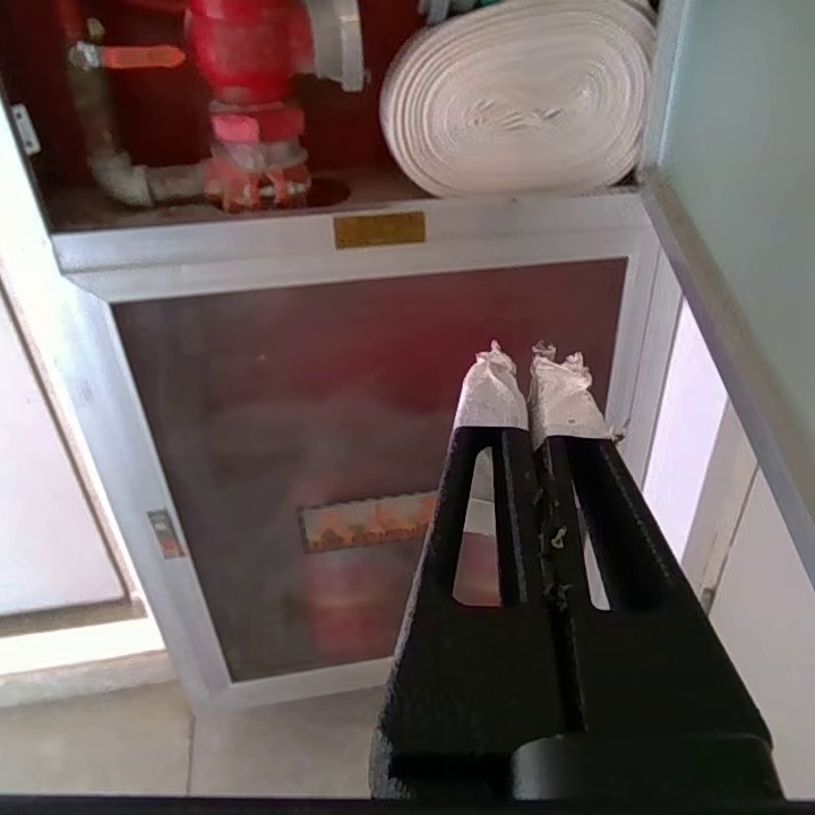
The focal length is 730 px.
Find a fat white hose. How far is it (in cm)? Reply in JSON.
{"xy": [512, 103], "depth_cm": 73.7}
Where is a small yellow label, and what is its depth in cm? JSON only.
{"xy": [396, 228], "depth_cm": 75.2}
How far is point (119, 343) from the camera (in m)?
0.77
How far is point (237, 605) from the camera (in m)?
1.05
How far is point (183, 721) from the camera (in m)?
1.35
